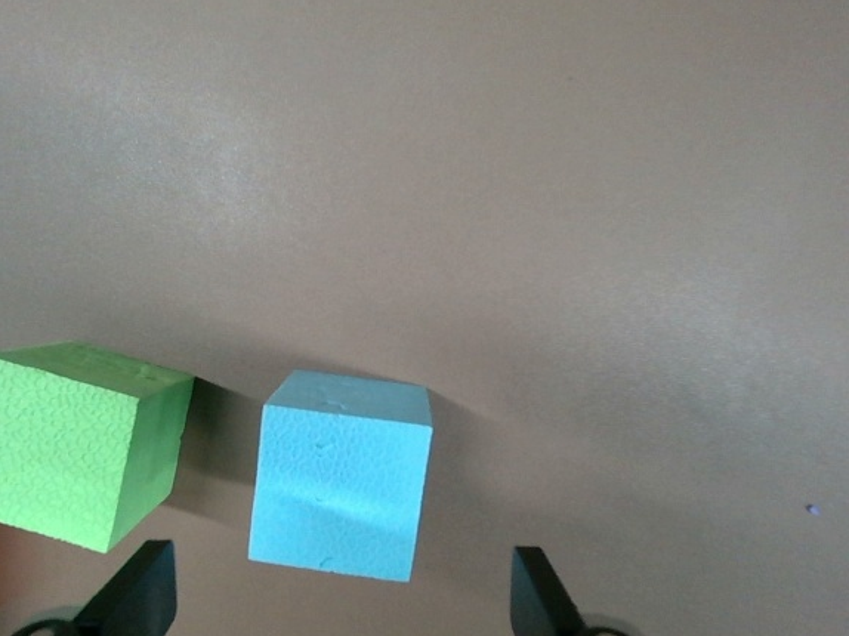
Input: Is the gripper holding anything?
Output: No, nothing is held between the gripper's fingers.
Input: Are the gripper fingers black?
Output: Yes, both are black.
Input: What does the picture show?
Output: A green block and a light blue block sit on a plain greyish-brown surface, with two black gripper fingers at the bottom edge and a tiny purplish speck at the right.
